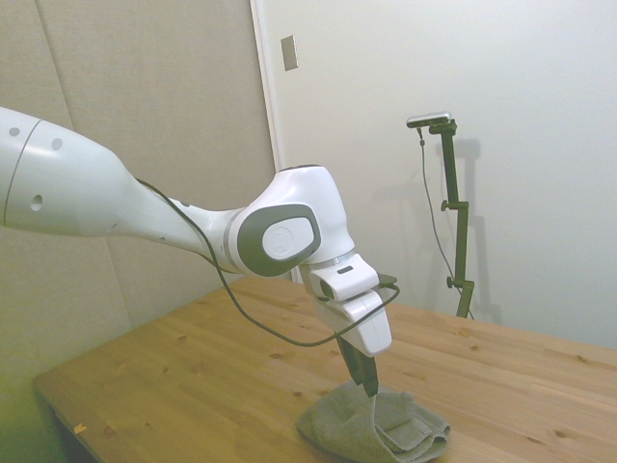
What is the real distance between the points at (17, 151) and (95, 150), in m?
0.063
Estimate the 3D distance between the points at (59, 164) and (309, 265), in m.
0.306
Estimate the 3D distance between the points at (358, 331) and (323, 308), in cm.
13.5
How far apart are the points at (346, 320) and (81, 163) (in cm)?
35.6
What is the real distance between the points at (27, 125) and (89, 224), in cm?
10.1
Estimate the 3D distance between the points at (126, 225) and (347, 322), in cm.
30.2
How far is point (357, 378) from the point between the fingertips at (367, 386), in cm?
2.0
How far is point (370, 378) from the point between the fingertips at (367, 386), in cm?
3.7
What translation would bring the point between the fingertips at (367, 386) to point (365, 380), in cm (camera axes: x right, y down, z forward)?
-0.8, -2.1, -3.1
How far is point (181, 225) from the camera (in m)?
0.520
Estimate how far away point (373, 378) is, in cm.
55.8
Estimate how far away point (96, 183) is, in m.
0.368
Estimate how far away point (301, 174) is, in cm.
49.8
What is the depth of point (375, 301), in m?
0.479
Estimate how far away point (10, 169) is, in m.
0.327
